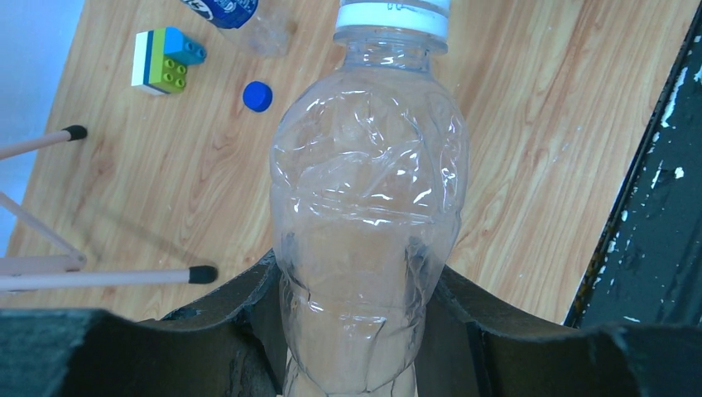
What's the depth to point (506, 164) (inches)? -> 11.1 inches or so.
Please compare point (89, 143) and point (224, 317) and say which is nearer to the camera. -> Point (224, 317), I think.
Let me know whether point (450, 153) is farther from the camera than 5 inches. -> No.
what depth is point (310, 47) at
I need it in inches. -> Roughly 14.2 inches from the viewpoint.
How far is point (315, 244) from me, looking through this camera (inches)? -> Depth: 3.5 inches.
